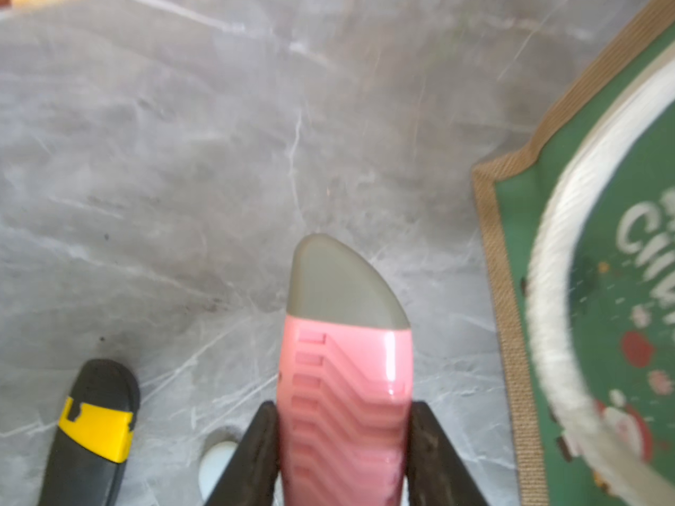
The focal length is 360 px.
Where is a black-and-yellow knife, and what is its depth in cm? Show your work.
Position in the image: (84, 473)
Opposite edges: (51, 447), (124, 467)
Apparent span = √((124 − 51)² + (467 − 447)²) = 76 px
Actual span ≈ 4.0 cm
Depth = focal length × actual span / apparent span = 360 × 4.0 / 76 = 18.9 cm
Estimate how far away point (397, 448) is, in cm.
8.2
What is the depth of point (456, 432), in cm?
22.0
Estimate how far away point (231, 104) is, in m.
0.28
